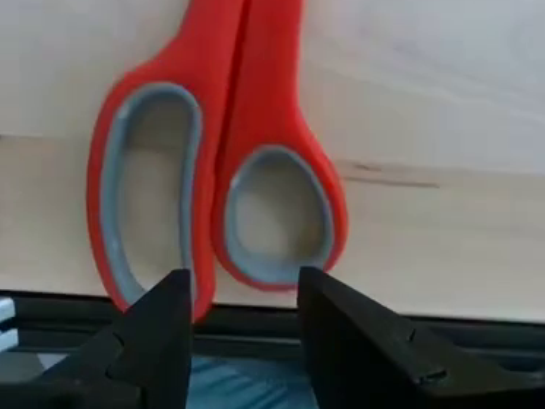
(1) To get my fingers lined up with the red-handled scissors at x=214, y=162, which way and how far do I move sideways (cm)? Just the number. Positive means left.
Solution: +0.9
(2) Does the TCP fall short of the red-handled scissors at x=214, y=162 after 2 cm along its heading? Yes or no?
Solution: yes
(3) What's the gripper-frame vertical offset between the gripper's line and the red-handled scissors at x=214, y=162 (cm)? Just the number. Positive means up.
Solution: +2.3
